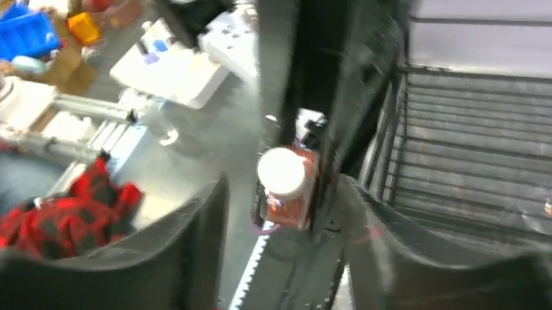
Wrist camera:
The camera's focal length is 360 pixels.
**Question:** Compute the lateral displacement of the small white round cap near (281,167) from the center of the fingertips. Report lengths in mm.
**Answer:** Roughly 1mm left for the small white round cap near (281,167).

